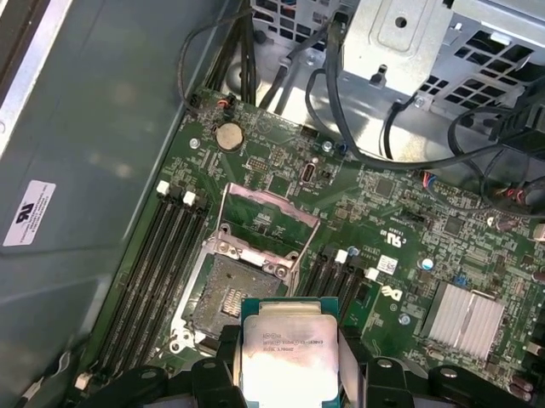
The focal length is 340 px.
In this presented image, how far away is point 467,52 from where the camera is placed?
204mm

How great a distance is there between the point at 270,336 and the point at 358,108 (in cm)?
19.4

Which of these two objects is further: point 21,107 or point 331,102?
point 331,102

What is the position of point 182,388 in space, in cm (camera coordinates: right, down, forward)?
(-2.7, 5.6, 10.4)

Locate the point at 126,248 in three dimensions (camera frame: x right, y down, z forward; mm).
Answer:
(-109, 31, 255)

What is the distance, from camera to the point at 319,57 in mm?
270

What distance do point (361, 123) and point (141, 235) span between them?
0.629ft

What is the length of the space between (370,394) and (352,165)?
18.7 cm

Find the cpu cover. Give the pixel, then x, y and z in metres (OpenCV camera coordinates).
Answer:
[268,218], at (-0.001, 0.008, 0.253)

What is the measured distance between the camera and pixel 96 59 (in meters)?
0.138

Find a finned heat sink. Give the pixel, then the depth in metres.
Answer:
[463,320], 0.236 metres

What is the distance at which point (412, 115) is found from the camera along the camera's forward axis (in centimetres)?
27.0

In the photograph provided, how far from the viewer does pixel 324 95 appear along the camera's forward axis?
0.893ft

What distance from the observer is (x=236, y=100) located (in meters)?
0.259

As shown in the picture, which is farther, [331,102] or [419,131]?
[419,131]

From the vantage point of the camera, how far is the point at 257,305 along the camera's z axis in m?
0.158

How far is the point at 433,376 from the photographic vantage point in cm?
10.4

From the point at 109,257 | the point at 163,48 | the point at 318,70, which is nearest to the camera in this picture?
the point at 163,48
